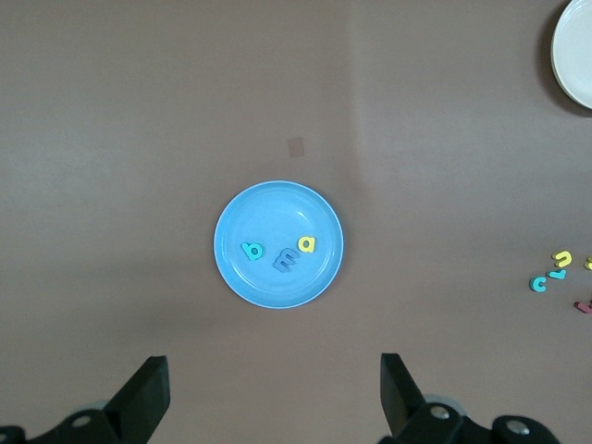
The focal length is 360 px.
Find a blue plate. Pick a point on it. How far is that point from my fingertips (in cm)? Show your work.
Where the fingertips would meet: pixel (276, 361), depth ≈ 16.4 cm
Blue plate: pixel (278, 238), depth ≈ 56.8 cm
Forward = object depth - fingertip depth = 56.8 - 16.4 = 40.4 cm
Right of the fingertips ≈ -2.1 cm
Down from the fingertips ≈ -4.3 cm
Straight-line distance = sqrt(forward^2 + right^2 + down^2) = sqrt(40.4^2 + (-2.1)^2 + (-4.3)^2) = 40.7 cm
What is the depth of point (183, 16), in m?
0.539
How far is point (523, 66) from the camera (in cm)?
56.0
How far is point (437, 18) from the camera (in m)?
0.550
